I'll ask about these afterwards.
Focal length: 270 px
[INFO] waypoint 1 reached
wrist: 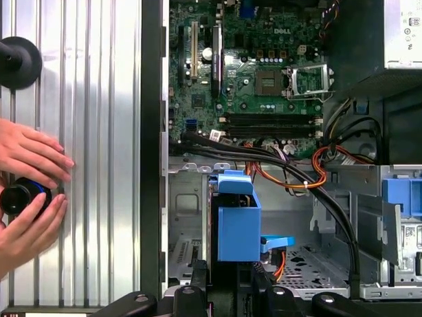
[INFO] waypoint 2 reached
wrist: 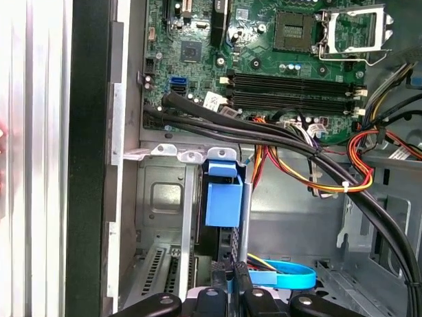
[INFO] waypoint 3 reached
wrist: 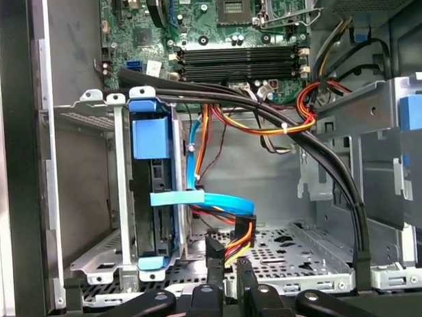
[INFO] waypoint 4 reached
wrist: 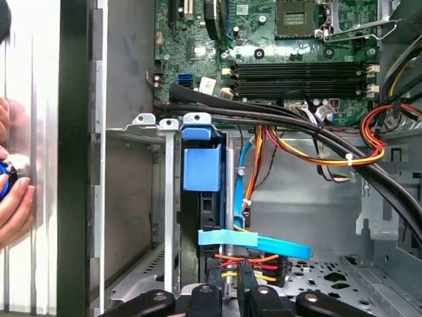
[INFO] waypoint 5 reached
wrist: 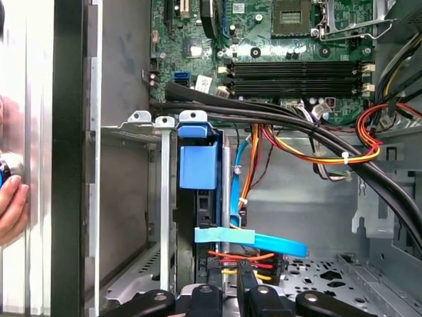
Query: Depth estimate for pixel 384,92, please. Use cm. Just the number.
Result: 27.6
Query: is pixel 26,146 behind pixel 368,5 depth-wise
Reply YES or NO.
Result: YES.
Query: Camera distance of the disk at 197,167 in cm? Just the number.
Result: 16.7
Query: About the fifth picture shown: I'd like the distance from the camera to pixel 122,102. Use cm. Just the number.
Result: 25.1
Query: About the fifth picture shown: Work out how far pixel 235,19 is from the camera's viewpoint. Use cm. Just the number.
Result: 30.9
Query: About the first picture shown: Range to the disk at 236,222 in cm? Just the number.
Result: 12.7
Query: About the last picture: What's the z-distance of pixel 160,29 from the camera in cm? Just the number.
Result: 31.8
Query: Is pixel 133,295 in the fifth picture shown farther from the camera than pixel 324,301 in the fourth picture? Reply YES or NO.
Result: YES.
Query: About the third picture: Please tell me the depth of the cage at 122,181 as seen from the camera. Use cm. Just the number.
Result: 18.5
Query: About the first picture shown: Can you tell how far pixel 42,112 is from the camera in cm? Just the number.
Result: 44.0
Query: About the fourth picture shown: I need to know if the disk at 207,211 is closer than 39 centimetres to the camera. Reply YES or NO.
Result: YES.
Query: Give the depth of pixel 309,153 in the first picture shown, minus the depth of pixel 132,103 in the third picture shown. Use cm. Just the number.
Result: 25.0
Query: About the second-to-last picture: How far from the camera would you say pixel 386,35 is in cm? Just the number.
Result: 27.2
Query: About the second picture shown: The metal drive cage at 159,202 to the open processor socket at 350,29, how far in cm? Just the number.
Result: 29.1
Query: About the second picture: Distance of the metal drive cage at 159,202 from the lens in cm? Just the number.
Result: 31.9
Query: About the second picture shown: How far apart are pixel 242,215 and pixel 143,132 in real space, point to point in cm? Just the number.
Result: 17.3
